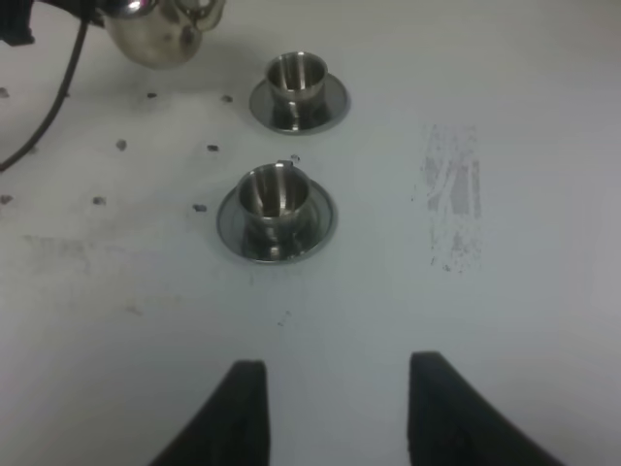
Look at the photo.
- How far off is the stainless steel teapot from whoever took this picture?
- The stainless steel teapot sits about 433 millimetres away.
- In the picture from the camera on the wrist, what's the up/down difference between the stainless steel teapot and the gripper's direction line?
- Nudge it 47 millimetres up.
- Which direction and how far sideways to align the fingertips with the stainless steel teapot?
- 113 millimetres to the left, approximately.
